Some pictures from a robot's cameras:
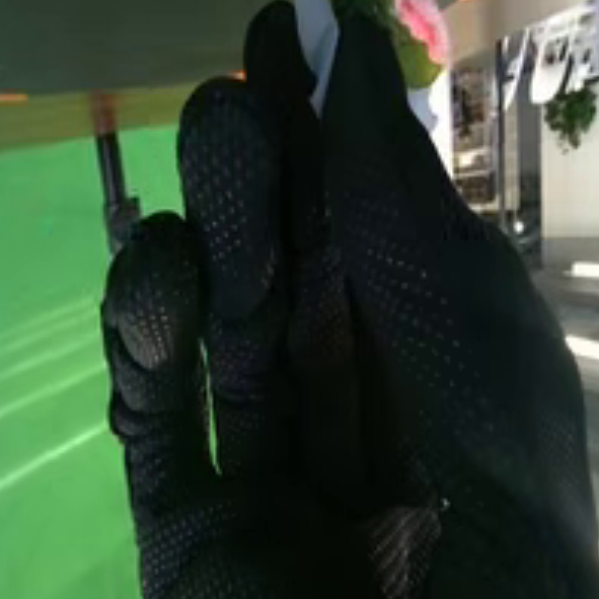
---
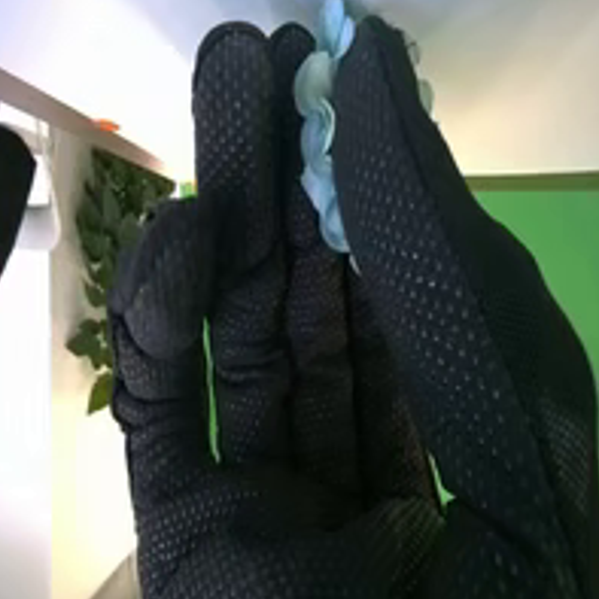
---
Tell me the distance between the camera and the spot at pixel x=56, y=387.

2532 mm.

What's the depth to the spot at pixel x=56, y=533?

2594 mm.

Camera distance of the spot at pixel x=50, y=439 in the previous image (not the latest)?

1010 mm.

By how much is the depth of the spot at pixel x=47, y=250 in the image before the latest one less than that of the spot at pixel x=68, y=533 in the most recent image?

1703 mm.

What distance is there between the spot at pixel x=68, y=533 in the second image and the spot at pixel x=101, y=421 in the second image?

526 mm.

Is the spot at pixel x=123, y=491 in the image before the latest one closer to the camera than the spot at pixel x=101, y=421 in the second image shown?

Yes.

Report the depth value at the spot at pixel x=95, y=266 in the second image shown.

2613 mm.

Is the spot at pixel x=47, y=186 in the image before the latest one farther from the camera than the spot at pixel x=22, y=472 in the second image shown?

No.

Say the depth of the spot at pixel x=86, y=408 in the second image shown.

2767 mm.

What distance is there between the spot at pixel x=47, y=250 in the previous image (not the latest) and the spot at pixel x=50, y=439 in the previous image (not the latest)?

314 mm.

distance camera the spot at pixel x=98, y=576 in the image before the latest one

1098 mm.

